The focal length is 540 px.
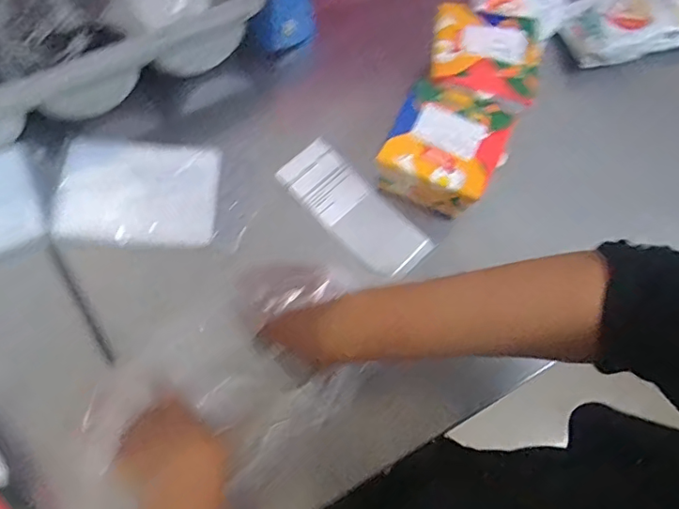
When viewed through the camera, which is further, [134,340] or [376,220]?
[376,220]

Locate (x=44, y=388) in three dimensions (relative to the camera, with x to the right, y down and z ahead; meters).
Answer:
(-0.256, 0.116, 0.453)

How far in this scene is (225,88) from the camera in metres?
0.576

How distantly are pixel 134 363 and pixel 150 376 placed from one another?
0.061ft

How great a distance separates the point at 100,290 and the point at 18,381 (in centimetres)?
10.1

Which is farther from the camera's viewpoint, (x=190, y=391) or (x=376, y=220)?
(x=376, y=220)

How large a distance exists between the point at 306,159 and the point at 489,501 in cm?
40.9

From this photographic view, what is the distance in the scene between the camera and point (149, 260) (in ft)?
1.663

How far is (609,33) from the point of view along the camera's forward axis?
1.972 feet

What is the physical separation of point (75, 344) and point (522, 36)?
51.5 cm

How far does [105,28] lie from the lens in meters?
0.497

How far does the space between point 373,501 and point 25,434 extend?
1.220ft

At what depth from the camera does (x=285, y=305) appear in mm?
375

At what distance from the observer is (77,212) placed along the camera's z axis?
1.654ft

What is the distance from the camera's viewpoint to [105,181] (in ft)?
1.692

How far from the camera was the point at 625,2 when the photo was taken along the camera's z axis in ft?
1.894

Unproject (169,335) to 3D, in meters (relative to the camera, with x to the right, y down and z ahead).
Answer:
(-0.159, 0.076, 0.494)

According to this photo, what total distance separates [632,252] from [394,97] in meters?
0.383

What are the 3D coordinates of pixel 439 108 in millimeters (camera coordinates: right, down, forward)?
(91, -134, 497)

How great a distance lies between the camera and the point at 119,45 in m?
0.509
